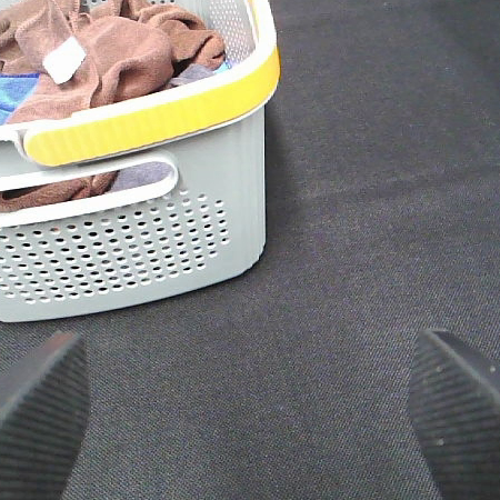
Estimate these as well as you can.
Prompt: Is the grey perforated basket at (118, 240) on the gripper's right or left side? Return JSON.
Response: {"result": "left"}

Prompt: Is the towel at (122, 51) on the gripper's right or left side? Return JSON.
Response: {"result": "left"}

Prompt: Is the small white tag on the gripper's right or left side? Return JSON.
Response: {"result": "left"}

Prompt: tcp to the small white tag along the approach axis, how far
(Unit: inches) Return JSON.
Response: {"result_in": 14.1}

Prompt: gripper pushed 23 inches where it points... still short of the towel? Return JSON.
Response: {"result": false}

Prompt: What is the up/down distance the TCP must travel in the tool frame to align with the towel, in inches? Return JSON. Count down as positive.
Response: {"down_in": -1.7}

